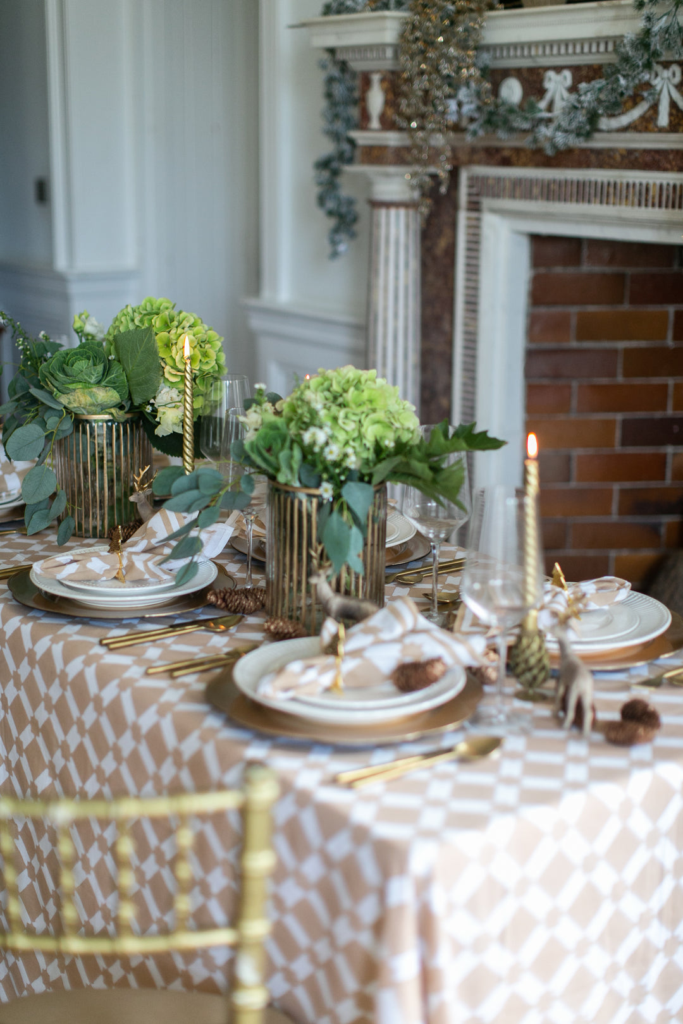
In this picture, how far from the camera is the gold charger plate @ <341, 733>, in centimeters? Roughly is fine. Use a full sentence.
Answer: From the lens, the gold charger plate @ <341, 733> is about 197 centimeters away.
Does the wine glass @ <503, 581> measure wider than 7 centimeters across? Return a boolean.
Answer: true
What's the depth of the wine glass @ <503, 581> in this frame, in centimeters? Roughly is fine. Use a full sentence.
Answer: From the viewpoint of this photo, the wine glass @ <503, 581> is 202 centimeters away.
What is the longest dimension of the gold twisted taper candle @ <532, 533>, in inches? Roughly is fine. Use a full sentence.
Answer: The estimated length of the gold twisted taper candle @ <532, 533> is 9 inches.
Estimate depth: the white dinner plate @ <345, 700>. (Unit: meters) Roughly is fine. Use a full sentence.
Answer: In this image, the depth of the white dinner plate @ <345, 700> is roughly 2.01 meters.
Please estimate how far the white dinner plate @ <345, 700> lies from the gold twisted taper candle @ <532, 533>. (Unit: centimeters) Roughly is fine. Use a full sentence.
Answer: The vector from the white dinner plate @ <345, 700> to the gold twisted taper candle @ <532, 533> has a length of 30 centimeters.
